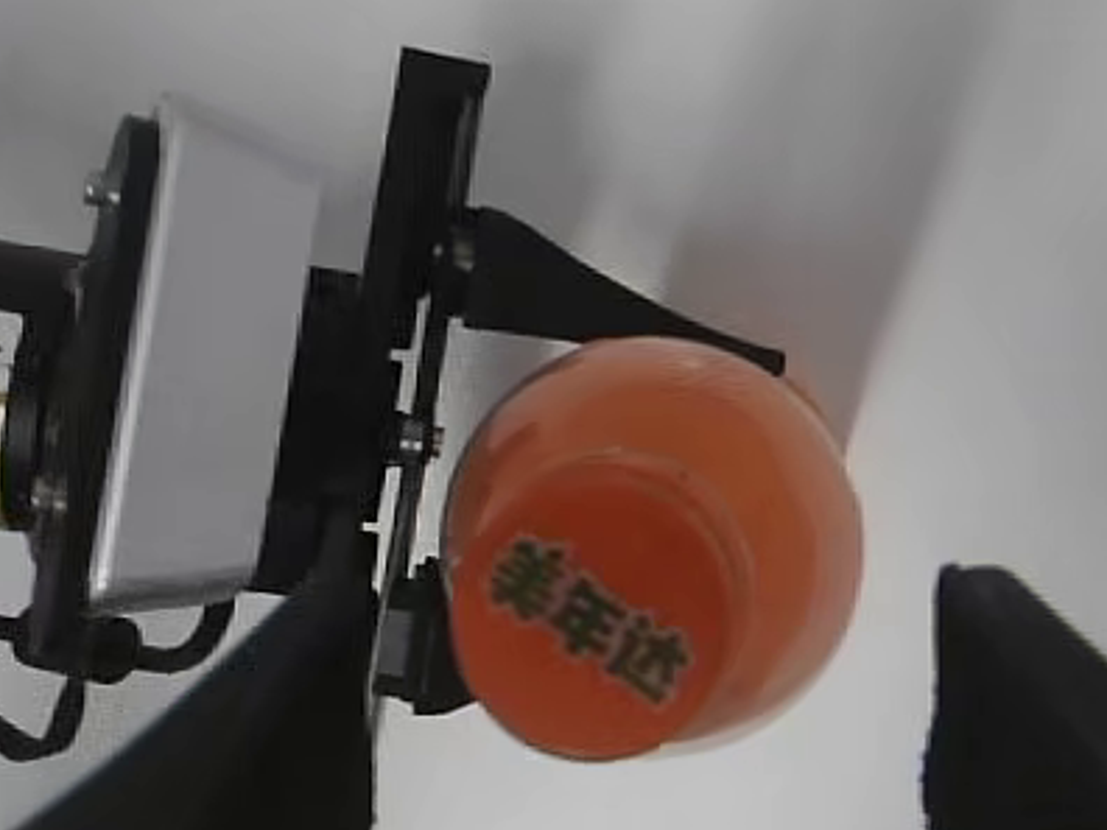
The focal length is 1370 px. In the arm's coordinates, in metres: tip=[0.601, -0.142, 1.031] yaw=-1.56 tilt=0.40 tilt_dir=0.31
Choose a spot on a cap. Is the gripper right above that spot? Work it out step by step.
Cap: pixel (582, 593)
Where the gripper would land: (670, 643)
Gap right in the picture ≈ -0.009 m
Gap up in the picture ≈ 0.005 m
Picture right, in the arm's axes = (cos(yaw), sin(yaw)) = (cos(-1.56), sin(-1.56)) = (0.011, -1.000)
Picture up, in the arm's axes = (-sin(yaw), cos(yaw)) = (1.000, 0.011)
Move = gap right × picture right + gap up × picture up = -0.009 × (0.011, -1.000) + 0.005 × (1.000, 0.011) = (0.005, 0.009) m
New position = tip + move = (0.601, -0.142) + (0.005, 0.009) = (0.606, -0.133) m
Distance to move = √(0.005² + 0.009²) = 0.010 m
Lined up (within 0.02 m)? 0.010 < 0.02, so yes
